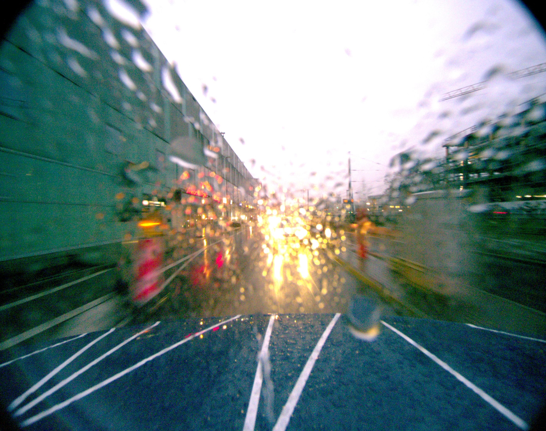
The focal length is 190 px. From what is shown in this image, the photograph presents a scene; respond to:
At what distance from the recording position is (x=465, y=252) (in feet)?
26.2

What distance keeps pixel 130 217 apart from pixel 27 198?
5.89 meters

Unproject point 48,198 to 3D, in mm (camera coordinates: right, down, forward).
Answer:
(-10899, -932, 9272)

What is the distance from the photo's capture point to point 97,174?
11699 millimetres

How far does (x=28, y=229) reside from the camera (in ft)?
27.9

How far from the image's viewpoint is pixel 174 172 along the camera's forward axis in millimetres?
20274

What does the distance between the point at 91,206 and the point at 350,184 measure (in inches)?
1026

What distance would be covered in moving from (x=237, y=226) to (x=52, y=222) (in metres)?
22.5

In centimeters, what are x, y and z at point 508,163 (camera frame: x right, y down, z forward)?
(4964, -1140, 4064)

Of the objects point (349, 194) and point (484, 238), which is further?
point (349, 194)

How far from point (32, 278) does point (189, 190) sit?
18.1 meters

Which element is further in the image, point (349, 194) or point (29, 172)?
point (349, 194)

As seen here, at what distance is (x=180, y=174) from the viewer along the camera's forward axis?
70.3 feet

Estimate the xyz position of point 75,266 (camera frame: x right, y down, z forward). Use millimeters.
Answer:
(-6856, 1682, 6630)

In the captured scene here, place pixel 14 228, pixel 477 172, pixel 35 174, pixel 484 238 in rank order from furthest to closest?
1. pixel 477 172
2. pixel 484 238
3. pixel 35 174
4. pixel 14 228

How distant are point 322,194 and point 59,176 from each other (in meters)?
38.0

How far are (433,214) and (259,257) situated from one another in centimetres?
633

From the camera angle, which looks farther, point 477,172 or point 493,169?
point 477,172

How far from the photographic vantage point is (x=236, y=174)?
158ft

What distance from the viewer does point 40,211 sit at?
8.91 meters

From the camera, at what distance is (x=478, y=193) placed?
1804 inches

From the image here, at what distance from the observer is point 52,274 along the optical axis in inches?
244

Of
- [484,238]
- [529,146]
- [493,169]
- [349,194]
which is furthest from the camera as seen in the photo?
[493,169]
